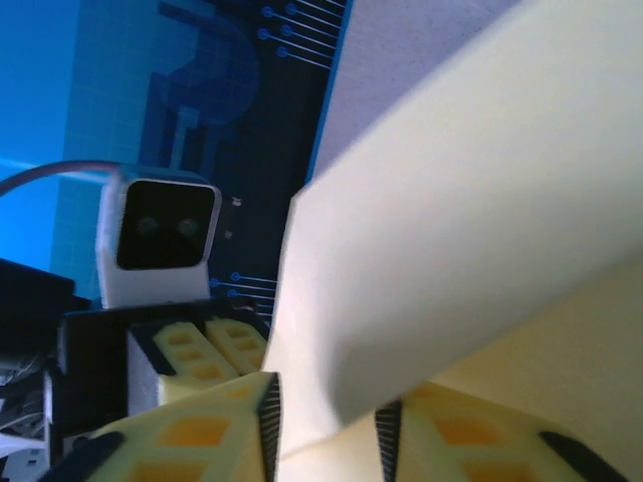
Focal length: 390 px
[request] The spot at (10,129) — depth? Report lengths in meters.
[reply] 0.599 meters
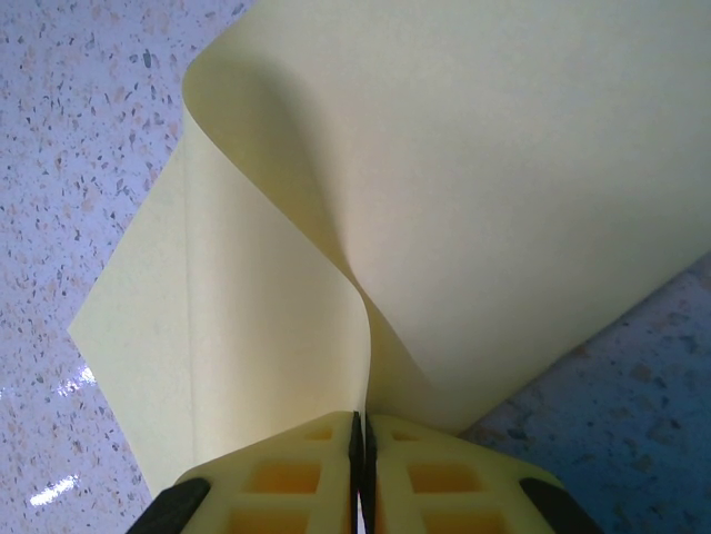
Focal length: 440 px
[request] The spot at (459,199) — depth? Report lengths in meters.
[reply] 0.080 meters
